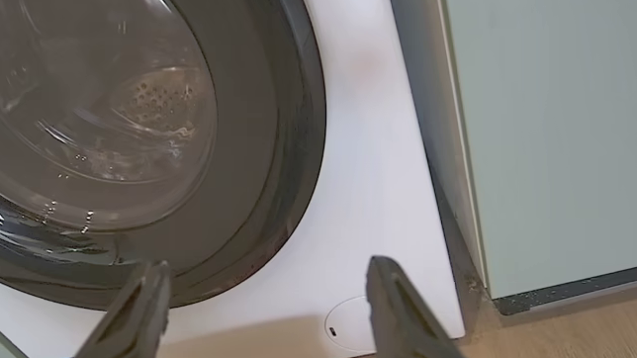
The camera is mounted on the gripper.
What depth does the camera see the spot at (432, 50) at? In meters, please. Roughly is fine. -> 0.44 meters
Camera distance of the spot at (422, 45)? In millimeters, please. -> 438 millimeters
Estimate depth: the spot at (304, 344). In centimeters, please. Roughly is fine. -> 65 centimeters
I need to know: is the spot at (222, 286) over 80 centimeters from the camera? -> no
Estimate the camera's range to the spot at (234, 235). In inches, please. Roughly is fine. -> 19 inches
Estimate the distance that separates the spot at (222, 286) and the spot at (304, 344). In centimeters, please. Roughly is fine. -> 19 centimeters
